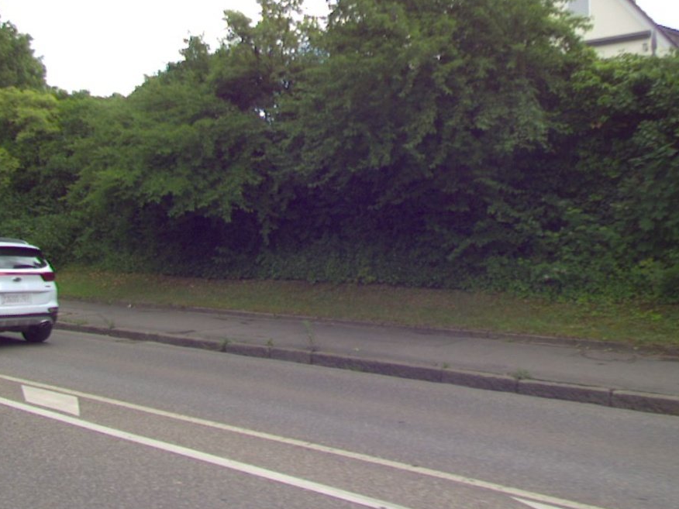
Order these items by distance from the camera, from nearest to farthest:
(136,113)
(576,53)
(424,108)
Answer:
(424,108) → (576,53) → (136,113)

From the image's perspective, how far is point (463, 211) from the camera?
1431 cm

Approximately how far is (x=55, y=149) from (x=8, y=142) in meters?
2.58

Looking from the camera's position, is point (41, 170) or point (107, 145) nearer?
point (107, 145)

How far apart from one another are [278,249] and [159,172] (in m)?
3.02

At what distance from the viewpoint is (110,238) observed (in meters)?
21.4

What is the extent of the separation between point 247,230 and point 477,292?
21.8 ft

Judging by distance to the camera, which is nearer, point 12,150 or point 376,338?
point 376,338

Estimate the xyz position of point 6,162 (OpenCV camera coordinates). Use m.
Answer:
(-10.16, -2.73, 23.20)

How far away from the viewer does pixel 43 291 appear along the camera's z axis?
10.1 metres

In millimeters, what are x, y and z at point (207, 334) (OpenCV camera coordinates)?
(-2079, 1217, 12165)

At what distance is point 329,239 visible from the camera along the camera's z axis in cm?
1715

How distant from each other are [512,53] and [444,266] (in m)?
3.98

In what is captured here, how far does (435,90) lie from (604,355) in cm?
467

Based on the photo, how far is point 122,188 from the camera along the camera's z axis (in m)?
16.2

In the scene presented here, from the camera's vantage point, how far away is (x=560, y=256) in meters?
13.7

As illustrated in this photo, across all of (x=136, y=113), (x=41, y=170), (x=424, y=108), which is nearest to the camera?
(x=424, y=108)

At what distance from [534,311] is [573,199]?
95.7 inches

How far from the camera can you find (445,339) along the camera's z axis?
11.1m

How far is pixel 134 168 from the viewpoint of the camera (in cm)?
1682

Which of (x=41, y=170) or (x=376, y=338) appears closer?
(x=376, y=338)

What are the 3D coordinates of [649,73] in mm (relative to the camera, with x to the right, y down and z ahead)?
(4916, -2797, 12289)

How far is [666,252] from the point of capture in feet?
39.6
